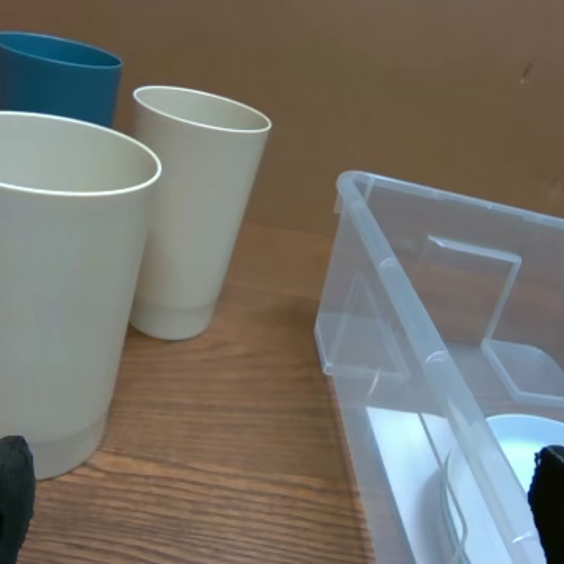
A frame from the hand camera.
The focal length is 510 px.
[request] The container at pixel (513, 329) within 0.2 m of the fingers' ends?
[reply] No
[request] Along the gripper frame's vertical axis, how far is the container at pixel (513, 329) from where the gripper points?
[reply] Down 0.182 m
